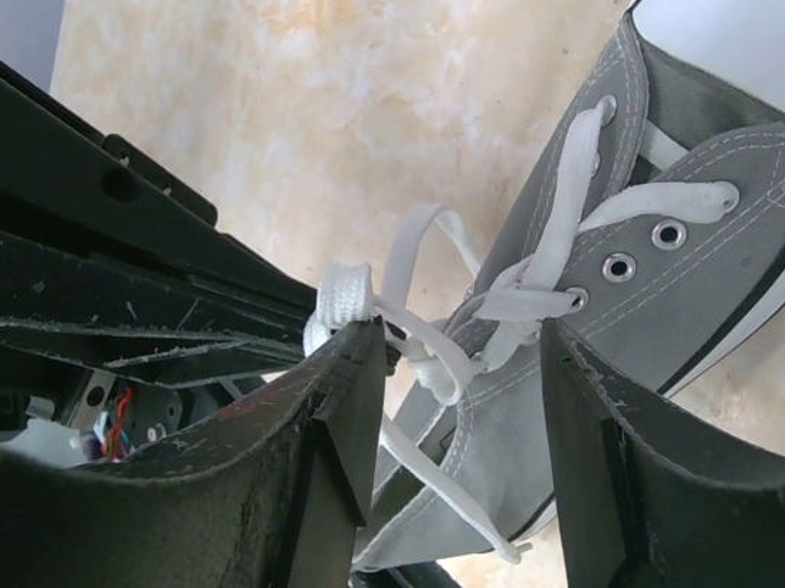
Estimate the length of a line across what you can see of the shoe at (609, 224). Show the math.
Actual span ≈ 8.2 cm
Edge pixels: (543, 153), (728, 350)
Span in the image = √((728 − 543)² + (350 − 153)²) = 270 px
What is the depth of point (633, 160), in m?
0.174
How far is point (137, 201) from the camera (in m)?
0.144
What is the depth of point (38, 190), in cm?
13.1
